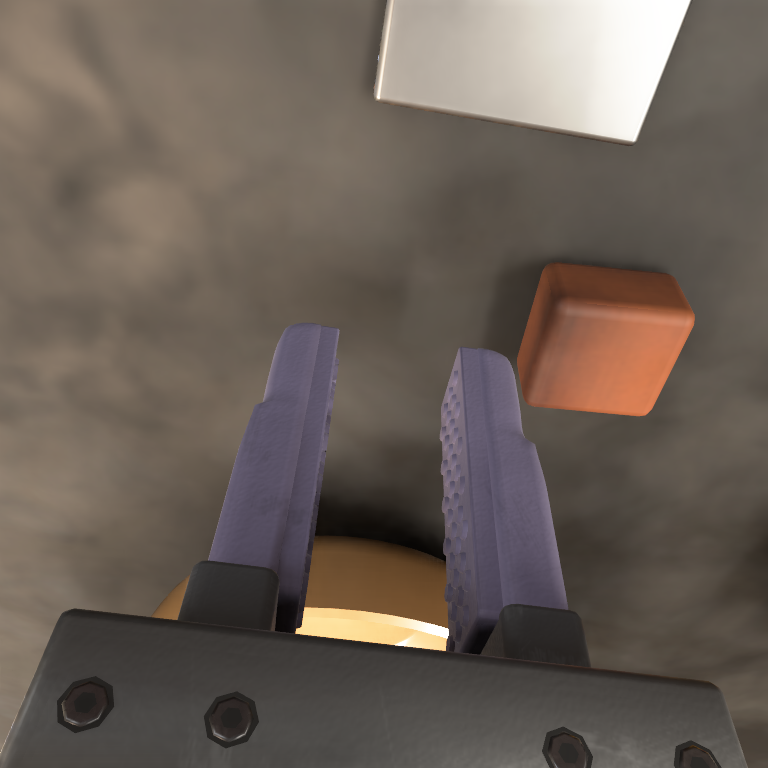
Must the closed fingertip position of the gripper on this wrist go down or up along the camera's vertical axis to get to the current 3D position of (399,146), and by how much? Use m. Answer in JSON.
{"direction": "up", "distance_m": 0.044}

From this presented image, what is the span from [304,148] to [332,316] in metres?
0.041

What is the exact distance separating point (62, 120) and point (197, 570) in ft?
0.322

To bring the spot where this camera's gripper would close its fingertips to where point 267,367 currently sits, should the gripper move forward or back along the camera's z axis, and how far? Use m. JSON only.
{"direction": "forward", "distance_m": 0.041}

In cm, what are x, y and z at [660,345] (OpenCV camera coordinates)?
(5.7, -0.8, 13.9)

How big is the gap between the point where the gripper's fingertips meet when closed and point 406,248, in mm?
31

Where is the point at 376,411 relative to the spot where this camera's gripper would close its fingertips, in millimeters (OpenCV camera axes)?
(-4, 10, 50)

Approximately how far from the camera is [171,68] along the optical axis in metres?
0.124

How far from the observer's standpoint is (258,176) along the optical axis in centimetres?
13.7

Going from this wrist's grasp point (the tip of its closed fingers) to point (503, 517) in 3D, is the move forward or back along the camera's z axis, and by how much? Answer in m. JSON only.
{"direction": "back", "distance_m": 0.035}

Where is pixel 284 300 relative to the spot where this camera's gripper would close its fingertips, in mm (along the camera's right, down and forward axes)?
(-25, -17, 27)

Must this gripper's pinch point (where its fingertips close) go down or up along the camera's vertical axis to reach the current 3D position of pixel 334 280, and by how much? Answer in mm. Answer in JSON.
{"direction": "up", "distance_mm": 21}

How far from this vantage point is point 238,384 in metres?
0.175

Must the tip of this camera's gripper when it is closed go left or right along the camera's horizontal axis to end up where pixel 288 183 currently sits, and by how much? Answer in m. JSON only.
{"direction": "left", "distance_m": 0.021}

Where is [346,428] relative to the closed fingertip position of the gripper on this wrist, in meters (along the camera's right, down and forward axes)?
(-0.012, 0.015, 0.054)

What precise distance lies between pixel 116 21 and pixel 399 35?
0.050 meters

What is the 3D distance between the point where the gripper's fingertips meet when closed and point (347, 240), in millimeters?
34

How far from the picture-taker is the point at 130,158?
135mm

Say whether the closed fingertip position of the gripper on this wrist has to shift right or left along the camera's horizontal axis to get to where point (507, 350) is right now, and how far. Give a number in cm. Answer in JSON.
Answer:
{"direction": "right", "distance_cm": 2.9}

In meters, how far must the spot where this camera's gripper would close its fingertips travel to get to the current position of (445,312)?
0.033
